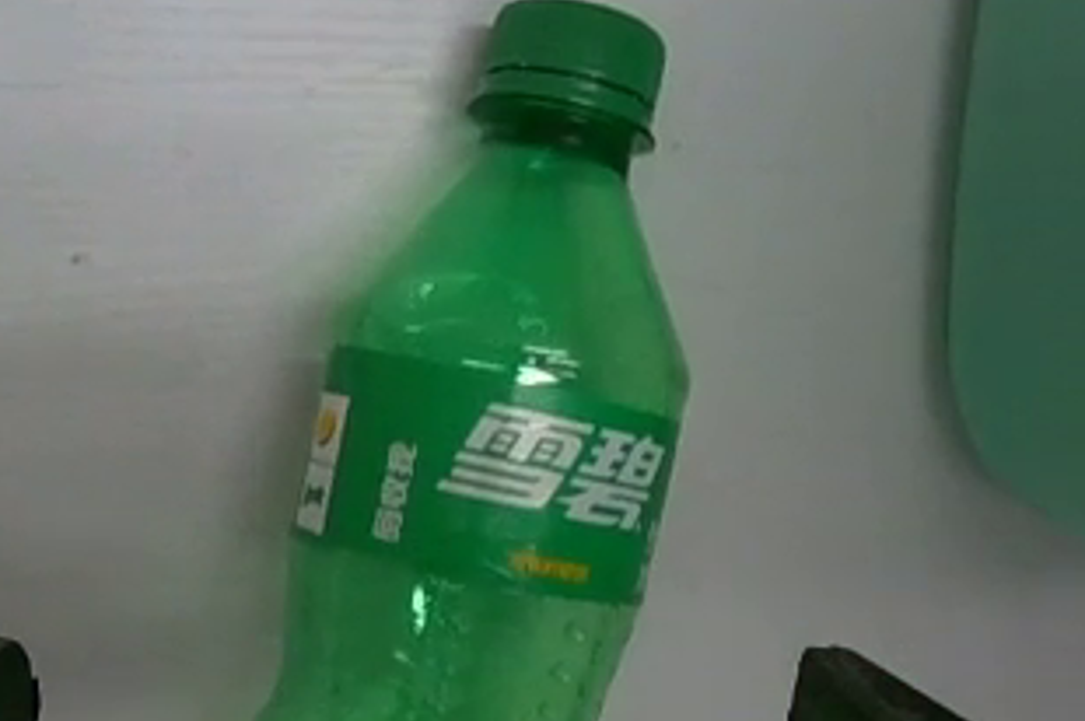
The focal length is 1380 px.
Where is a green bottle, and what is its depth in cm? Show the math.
Location: (505, 383)
Opposite edges: (312, 452), (657, 529)
Span in the image = sqrt((657 - 312)**2 + (529 - 452)**2) = 353 px
True span ~ 5.6 cm
Distance from the camera = focal length * true span / span in the image = 1380 * 5.6 / 353 = 21.9 cm
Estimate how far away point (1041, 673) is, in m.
0.321
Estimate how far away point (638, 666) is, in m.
0.289
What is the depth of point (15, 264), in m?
0.229
